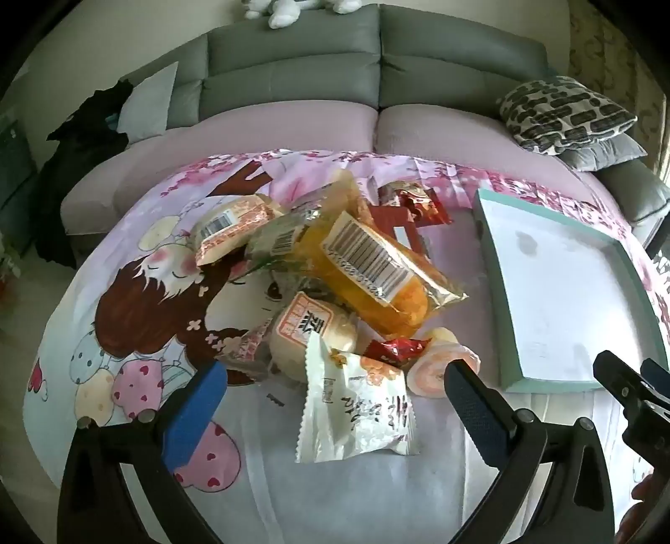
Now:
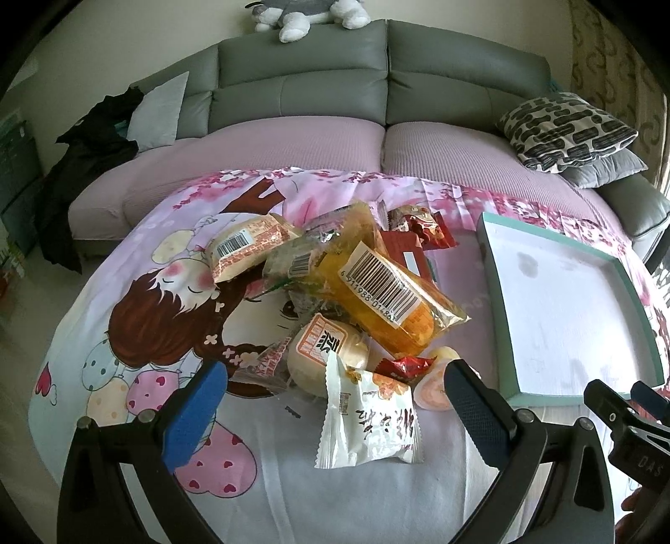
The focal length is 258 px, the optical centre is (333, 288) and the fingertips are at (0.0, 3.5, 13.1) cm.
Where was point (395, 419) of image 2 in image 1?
[386, 407]
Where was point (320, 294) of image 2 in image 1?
[304, 272]
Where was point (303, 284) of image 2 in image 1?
[286, 262]
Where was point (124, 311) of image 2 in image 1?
[110, 301]
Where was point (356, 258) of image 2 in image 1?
[339, 229]
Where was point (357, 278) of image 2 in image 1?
[340, 250]
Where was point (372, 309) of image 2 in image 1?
[357, 285]
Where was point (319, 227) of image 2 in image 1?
[306, 204]
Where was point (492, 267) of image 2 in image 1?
[489, 245]
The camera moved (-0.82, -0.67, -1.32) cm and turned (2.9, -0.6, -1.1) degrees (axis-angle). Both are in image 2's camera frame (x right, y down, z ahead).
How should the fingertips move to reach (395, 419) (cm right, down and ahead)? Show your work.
Match in image 1: (386, 407)
Lens distortion: too large to triangulate
Estimated depth ≈ 13.9 cm
Right of the camera ≈ 3.7 cm
Down from the camera ≈ 8.0 cm
From the fingertips = (right, down, depth) − fingertips = (3.7, 8.0, 13.9) − (0.0, 3.5, 13.1) = (3.7, 4.5, 0.8) cm
Between the fingers? no
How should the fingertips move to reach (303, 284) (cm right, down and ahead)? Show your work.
Match in image 1: (286, 262)
Lens distortion: small
Corrected for the turn = (286, 262) rotated by (-2.9, 0.6, 1.1) degrees = (289, 274)
Disparity in x = 289 − 303 = -14 px
Pixels from centre = 289 − 333 = -44 px
Depth = (focal length × move right − pixels from centre × move ahead) ÷ disparity = (258 × (-0.82) − (-44) × (-1.32)) ÷ (-14) = (-211.56 − 58.08) ÷ (-14) = -269.64 ÷ (-14) = 19.3 cm
Right of the camera = (x − centre x) × depth ÷ focal length = (303 − 333) × 19.3 ÷ 258 = -2.2 cm
Down from the camera = (y − centre y) × depth ÷ focal length = (284 − 288) × 19.3 ÷ 258 = -0.3 cm
From the fingertips = (right, down, depth) − fingertips = (-2.2, -0.3, 19.3) − (0.0, 3.5, 13.1) = (-2.2, -3.8, 6.2) cm
Between the fingers? no
